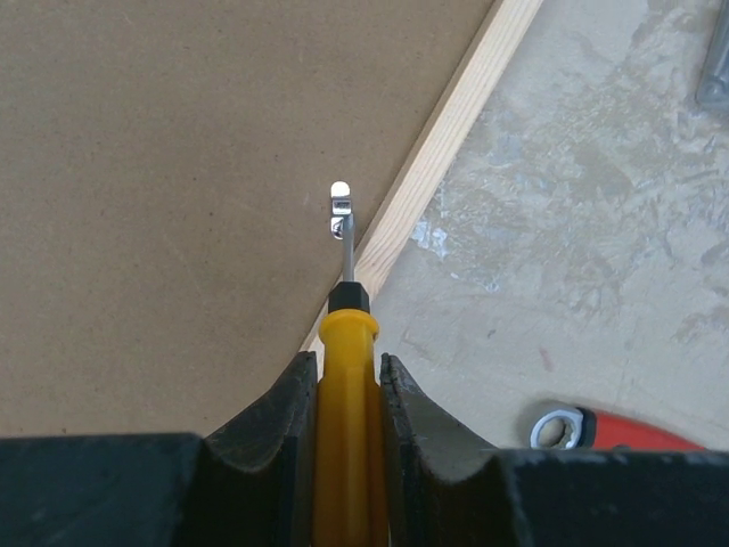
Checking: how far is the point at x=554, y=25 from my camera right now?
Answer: It's roughly 0.222 m from the lens.
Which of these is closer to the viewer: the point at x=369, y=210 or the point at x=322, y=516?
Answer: Should be the point at x=322, y=516.
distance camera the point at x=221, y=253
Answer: I'd estimate 0.202 m.
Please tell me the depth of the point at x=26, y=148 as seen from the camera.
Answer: 0.178 m.
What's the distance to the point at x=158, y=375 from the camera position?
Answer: Around 0.206 m.
